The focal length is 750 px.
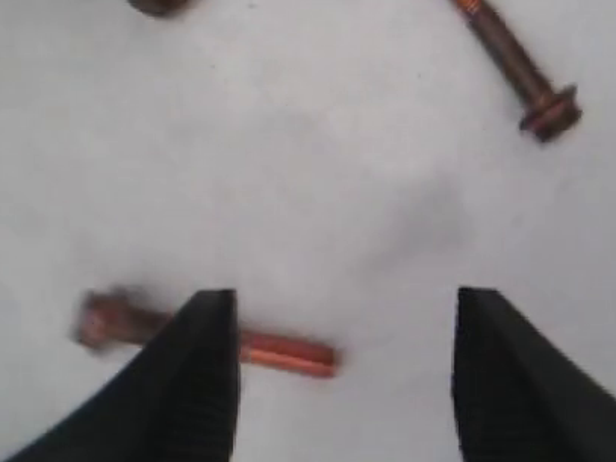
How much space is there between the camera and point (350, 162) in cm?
23.7

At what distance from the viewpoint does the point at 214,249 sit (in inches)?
9.07

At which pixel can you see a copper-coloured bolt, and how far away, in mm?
(283, 350), 218 mm

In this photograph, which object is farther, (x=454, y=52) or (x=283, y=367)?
(x=454, y=52)

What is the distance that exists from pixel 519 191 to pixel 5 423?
16.8 cm

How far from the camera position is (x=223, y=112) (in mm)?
233

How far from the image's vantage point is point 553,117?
0.735ft

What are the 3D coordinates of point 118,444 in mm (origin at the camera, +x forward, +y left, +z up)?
(78, 19, -21)

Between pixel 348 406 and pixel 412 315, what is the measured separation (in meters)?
0.033

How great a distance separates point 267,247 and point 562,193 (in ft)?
0.326

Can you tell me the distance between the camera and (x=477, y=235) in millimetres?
241

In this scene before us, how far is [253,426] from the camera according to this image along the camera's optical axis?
0.230 m

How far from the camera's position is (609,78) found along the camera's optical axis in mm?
250

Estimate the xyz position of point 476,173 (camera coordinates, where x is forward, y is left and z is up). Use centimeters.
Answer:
(24.2, -5.5, 1.9)

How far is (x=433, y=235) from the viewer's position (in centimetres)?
24.0

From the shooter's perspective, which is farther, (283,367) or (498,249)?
(498,249)

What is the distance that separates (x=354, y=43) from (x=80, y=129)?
90 mm
